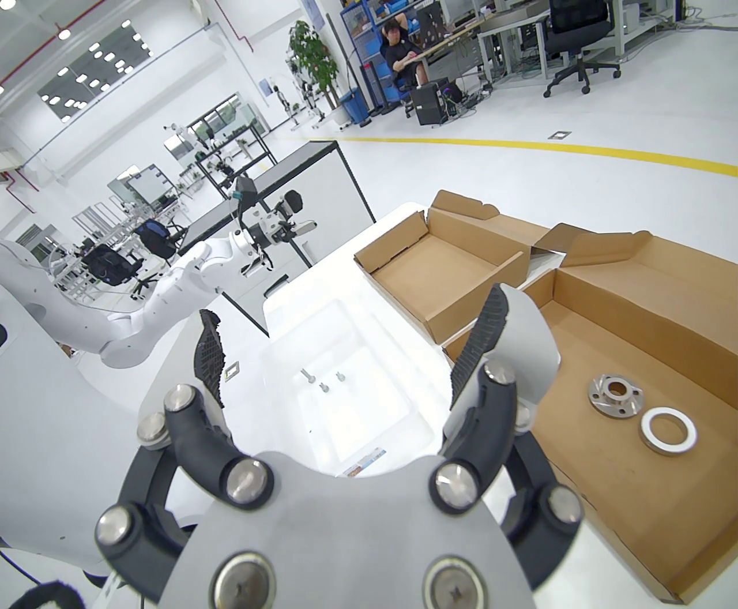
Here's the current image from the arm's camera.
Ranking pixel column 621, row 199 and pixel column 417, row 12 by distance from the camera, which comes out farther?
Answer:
pixel column 417, row 12
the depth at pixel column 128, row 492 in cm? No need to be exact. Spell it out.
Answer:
six centimetres
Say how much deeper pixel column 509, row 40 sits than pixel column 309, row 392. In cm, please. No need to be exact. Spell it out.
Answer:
two hundred seventy-five centimetres
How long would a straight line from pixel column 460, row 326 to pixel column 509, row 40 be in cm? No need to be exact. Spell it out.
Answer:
four hundred seventy-six centimetres
